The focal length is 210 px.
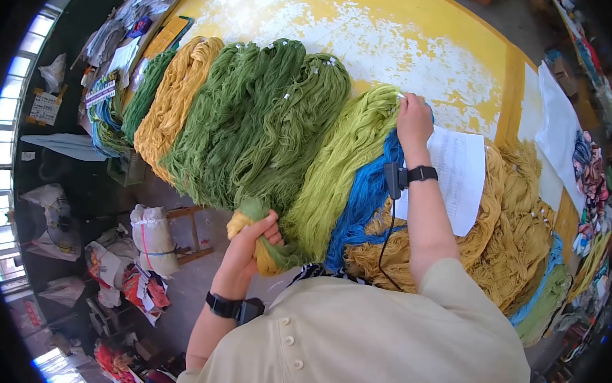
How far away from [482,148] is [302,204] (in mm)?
507

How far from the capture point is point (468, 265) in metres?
0.43

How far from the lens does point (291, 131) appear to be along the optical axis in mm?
508

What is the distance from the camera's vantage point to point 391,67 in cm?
54.9

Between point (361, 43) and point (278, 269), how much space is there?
696mm

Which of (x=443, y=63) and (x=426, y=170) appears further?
(x=443, y=63)

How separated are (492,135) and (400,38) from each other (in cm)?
46.1

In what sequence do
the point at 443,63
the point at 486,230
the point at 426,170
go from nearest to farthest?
the point at 426,170 < the point at 486,230 < the point at 443,63

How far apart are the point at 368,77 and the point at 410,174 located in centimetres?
38.4

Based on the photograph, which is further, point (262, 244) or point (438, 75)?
point (438, 75)

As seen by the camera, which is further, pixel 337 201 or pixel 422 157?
pixel 337 201

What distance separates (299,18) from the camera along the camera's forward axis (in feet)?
1.92

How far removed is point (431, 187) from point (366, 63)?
0.46 meters

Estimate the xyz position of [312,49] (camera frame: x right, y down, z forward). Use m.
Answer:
(0.019, -0.466, 0.589)

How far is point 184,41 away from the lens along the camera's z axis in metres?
0.67

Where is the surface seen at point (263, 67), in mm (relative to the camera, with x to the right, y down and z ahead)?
(-120, -344, 512)

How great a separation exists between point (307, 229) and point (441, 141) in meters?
0.42

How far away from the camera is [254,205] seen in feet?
1.20

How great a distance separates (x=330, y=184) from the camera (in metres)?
0.54

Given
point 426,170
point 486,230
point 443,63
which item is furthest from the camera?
point 443,63

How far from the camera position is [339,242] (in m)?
0.54

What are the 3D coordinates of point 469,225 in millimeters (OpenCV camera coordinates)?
(366, 77, 371)

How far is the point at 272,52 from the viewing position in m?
0.52
